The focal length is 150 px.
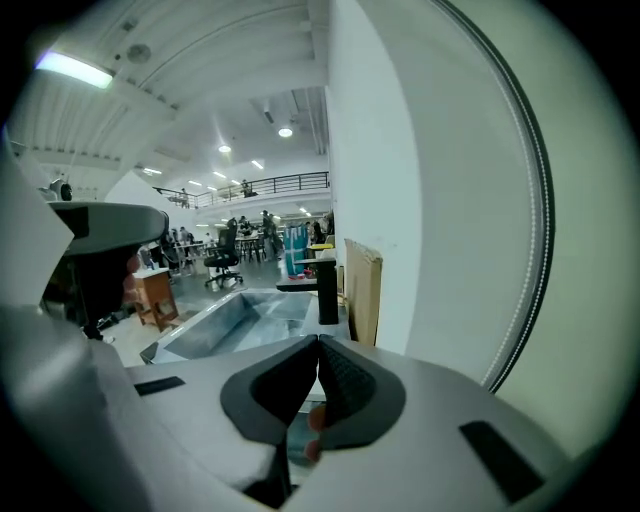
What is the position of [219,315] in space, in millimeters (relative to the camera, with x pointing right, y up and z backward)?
(-378, -221, -485)

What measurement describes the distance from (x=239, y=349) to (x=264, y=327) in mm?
148

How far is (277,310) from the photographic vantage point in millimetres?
629

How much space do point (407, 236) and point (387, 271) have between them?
6.9 cm

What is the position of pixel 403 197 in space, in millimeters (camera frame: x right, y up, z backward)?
(80, 57, -129)

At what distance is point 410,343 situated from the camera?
12.7 centimetres

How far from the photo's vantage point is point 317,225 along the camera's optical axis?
571.3 cm

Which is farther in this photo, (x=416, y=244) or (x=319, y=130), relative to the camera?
(x=319, y=130)

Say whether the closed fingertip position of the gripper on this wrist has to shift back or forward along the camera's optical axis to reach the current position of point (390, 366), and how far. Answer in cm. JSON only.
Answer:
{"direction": "back", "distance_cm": 4.4}

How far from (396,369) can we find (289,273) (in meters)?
2.927

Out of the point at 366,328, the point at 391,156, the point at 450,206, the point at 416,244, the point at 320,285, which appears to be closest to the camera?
the point at 450,206

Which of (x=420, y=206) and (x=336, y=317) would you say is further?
(x=336, y=317)

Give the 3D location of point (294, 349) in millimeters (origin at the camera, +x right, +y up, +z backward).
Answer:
(-15, -56, -82)

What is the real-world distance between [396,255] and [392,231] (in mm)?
29

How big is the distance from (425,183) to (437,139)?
0.040 metres

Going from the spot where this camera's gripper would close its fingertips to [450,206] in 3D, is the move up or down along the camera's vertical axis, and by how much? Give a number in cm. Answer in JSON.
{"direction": "up", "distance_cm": 9.1}

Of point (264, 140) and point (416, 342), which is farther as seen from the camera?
point (264, 140)

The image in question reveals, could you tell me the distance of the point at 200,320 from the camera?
39.2 centimetres

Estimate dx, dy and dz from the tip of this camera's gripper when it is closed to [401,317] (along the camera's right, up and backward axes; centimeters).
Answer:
(9.5, -1.2, -3.7)

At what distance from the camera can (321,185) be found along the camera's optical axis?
6.525 metres

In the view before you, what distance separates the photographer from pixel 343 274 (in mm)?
1170

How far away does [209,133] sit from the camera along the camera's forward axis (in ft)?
12.920

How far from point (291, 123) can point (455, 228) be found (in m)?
7.152

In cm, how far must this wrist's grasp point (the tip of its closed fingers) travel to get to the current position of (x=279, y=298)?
55.2

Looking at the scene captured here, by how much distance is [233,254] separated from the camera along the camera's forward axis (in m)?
2.404

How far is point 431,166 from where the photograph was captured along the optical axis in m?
0.086

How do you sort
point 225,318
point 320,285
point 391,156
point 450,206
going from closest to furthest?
point 450,206
point 391,156
point 320,285
point 225,318
